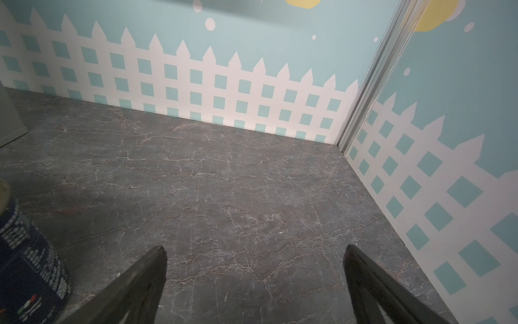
How far away from the fingertips is the tall can?
Roughly 163 millimeters

